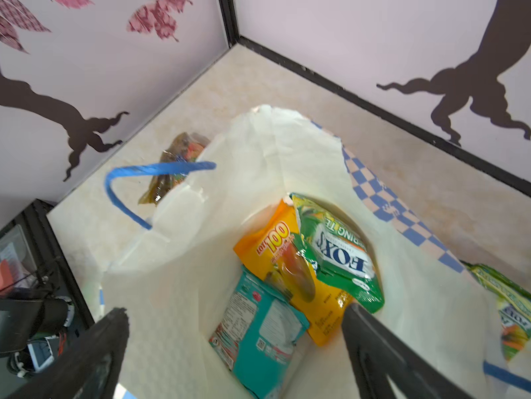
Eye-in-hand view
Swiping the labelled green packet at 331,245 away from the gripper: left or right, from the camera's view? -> Right.
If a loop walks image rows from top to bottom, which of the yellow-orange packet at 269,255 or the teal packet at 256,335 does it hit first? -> The yellow-orange packet.
